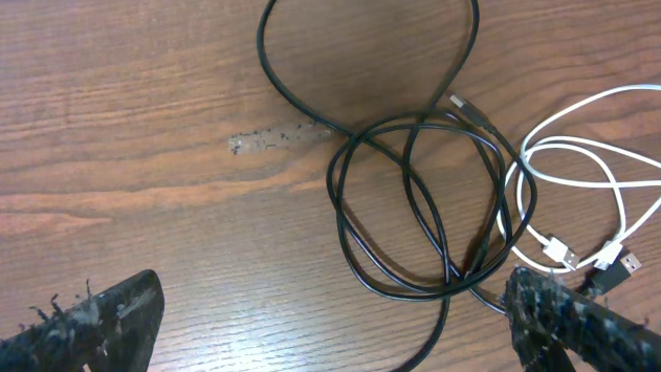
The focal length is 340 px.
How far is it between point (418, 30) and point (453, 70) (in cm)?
4.5

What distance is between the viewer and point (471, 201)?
26.7 cm

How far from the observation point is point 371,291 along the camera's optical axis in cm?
25.5

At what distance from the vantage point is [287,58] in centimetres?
28.2

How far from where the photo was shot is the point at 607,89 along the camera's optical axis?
0.285m

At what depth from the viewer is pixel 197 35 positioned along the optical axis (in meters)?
0.283

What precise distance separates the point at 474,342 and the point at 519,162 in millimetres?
140

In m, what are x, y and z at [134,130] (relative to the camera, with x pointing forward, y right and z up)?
(0.269, -0.157, 0.045)

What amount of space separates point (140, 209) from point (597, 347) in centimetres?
27.8

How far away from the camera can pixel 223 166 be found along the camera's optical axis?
0.267 metres

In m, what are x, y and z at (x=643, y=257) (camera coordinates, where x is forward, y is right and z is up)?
(0.264, 0.244, -0.055)

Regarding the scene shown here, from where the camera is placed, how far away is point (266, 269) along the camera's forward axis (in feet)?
0.839

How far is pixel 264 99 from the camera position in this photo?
0.905 feet

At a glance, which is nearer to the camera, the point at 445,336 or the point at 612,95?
the point at 445,336

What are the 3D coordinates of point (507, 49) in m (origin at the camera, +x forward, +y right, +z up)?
(0.288, 0.151, 0.116)

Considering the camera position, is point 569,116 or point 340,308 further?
point 569,116

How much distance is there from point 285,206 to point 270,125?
0.220ft

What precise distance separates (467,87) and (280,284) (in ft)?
0.719

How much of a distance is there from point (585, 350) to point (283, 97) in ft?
0.824

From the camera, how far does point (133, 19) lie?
0.930 feet
